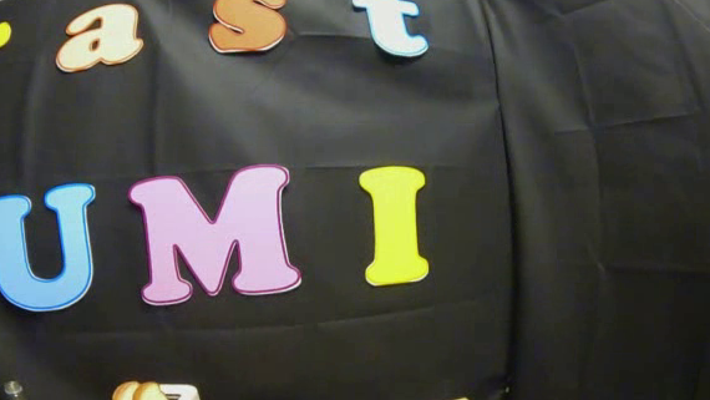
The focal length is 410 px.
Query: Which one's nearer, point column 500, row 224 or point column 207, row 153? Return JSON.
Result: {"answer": "point column 207, row 153"}
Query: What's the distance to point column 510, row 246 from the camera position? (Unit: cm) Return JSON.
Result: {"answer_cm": 108.6}
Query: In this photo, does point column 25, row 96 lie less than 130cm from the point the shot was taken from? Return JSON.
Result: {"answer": true}
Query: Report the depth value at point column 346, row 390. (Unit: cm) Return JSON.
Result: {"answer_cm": 85.1}
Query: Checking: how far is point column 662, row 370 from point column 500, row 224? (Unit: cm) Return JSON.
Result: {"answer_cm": 64.7}
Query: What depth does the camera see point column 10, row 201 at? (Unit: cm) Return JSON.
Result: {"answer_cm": 68.1}
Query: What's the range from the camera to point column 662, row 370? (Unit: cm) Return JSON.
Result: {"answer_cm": 64.7}
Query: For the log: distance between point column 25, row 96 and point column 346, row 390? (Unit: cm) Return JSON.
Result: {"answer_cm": 117.3}
